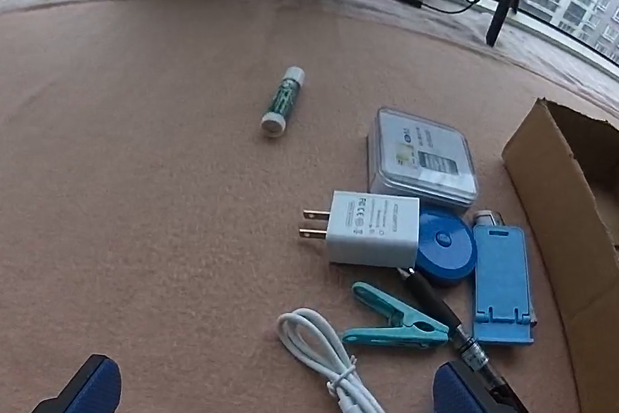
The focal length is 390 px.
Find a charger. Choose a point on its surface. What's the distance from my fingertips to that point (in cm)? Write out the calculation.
Where the fingertips would meet: pixel (277, 346), depth ≈ 13.1 cm
Charger: pixel (372, 229), depth ≈ 19.0 cm
Forward = object depth - fingertip depth = 19.0 - 13.1 = 5.9 cm
Right of the fingertips ≈ 4.7 cm
Down from the fingertips ≈ -4.3 cm
Total distance = √(forward² + right² + down²) = √(5.9² + 4.7² + (-4.3)²) = 8.7 cm
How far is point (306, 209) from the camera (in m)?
0.225
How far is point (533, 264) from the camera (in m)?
0.230
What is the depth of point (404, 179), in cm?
21.8
